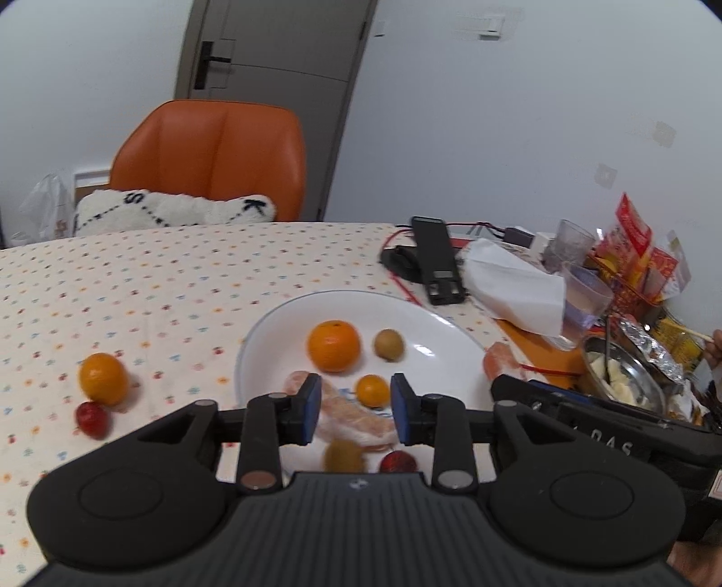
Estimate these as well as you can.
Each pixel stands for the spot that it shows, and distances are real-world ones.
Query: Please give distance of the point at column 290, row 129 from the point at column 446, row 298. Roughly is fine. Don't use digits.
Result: fifty centimetres
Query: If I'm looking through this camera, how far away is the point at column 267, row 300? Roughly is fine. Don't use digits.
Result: thirty-three centimetres
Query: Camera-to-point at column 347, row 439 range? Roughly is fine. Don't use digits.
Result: nineteen centimetres
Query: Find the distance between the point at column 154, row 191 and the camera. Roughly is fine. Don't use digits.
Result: sixty-four centimetres
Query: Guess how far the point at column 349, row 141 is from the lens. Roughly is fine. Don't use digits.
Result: one hundred fifty-eight centimetres
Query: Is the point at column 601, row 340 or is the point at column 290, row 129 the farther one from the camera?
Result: the point at column 290, row 129
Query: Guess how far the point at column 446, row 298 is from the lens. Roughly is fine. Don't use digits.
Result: forty centimetres
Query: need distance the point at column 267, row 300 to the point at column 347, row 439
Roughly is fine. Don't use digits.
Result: eighteen centimetres
